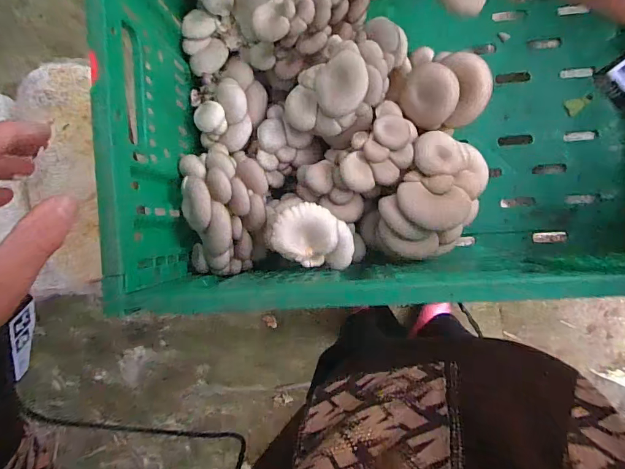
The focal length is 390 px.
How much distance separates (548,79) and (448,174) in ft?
0.681

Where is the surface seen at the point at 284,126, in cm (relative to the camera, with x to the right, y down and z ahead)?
(-3.2, -12.4, 45.0)

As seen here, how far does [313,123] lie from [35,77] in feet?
1.381

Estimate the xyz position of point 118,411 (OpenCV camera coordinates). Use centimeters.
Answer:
(-72.0, 65.8, 145.6)

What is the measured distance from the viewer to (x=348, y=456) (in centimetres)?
23.8

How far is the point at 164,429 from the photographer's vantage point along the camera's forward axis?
4.732ft

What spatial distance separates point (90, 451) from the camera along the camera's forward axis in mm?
1407

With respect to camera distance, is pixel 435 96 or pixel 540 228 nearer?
pixel 435 96

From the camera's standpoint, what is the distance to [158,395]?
1.436 m

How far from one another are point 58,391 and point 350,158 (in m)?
1.509

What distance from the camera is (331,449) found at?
242 mm

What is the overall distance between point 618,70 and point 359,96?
199 millimetres

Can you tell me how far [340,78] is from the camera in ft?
1.261

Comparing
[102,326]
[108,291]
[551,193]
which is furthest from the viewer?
[102,326]

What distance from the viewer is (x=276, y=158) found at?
1.486 feet

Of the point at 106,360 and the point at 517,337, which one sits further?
the point at 106,360

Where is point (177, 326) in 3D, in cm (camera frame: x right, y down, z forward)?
(-49.4, 33.5, 143.4)

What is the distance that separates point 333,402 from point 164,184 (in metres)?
0.268

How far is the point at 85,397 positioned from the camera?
140.0cm

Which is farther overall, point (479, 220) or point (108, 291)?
point (479, 220)

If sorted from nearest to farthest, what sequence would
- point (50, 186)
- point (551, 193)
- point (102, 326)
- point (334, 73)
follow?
1. point (334, 73)
2. point (551, 193)
3. point (50, 186)
4. point (102, 326)

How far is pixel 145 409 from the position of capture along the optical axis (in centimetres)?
144.8

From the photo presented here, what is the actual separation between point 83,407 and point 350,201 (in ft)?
4.778
